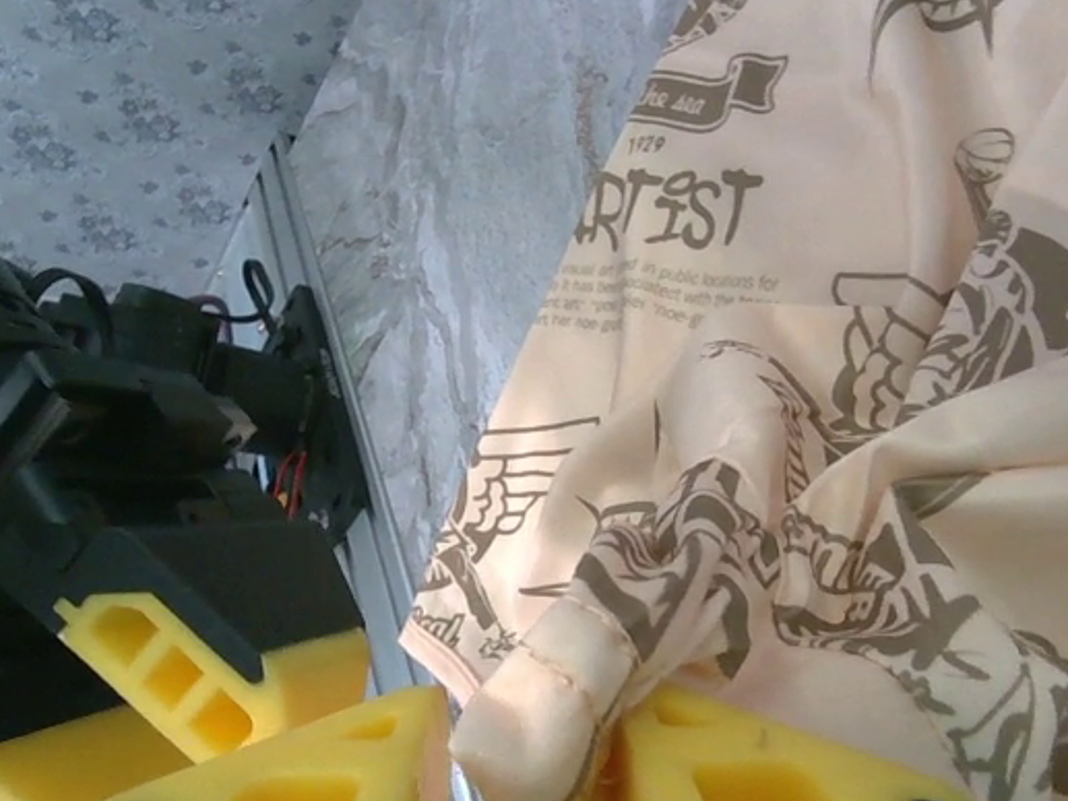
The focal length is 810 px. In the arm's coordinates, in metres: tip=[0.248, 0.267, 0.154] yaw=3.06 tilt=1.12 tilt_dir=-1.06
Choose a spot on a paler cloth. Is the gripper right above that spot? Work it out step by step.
Paler cloth: at (870, 316)
Going straight down, the gripper lands at: (1002, 727)
Gap right in the picture ≈ -0.005 m
Gap up in the picture ≈ 0.102 m
Picture right, in the arm's axes = (cos(yaw), sin(yaw)) = (cos(3.06), sin(3.06)) = (-0.997, 0.082)
Picture up, in the arm's axes = (-sin(yaw), cos(yaw)) = (-0.082, -0.997)
Move = gap right × picture right + gap up × picture up = -0.005 × (-0.997, 0.082) + 0.102 × (-0.082, -0.997) = (-0.003, -0.102) m
Goal = tip + move = (0.248, 0.267) + (-0.003, -0.102) = (0.245, 0.165) m
Length of the move = √((-0.003)² + (-0.102)²) = 0.102 m
Lined up (within 0.02 m)? 0.102 ≥ 0.02, so no
